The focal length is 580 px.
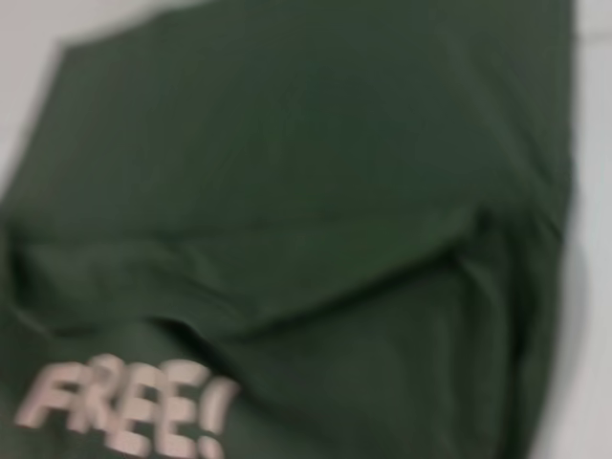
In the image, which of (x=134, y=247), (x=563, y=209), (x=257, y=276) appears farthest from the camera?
(x=134, y=247)

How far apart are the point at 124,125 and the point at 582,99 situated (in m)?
0.359

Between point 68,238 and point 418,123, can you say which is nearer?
point 418,123

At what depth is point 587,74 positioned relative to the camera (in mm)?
326

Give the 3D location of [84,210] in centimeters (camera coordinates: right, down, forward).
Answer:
(-18.4, -1.6, 47.4)

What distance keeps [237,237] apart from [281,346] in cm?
8.5

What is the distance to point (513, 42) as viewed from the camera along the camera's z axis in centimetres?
35.7

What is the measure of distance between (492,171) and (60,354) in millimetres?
317

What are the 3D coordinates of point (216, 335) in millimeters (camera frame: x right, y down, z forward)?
(-58, 64, 354)

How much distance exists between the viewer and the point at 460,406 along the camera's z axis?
0.281 metres

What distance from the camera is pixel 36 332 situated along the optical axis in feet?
1.423

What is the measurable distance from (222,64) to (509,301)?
305mm

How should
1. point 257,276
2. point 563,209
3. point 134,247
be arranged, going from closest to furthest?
point 563,209
point 257,276
point 134,247

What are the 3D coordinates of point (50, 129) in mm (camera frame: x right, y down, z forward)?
(-245, -95, 548)

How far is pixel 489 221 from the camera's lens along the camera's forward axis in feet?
1.031

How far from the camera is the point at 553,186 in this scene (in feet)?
1.009

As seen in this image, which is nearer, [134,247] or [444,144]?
[444,144]

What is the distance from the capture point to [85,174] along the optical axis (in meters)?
0.495

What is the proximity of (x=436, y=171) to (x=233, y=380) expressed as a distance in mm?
171

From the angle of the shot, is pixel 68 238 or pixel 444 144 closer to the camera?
pixel 444 144

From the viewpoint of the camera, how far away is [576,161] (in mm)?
307

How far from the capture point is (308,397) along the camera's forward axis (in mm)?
317

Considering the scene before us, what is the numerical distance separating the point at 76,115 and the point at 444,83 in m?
0.348
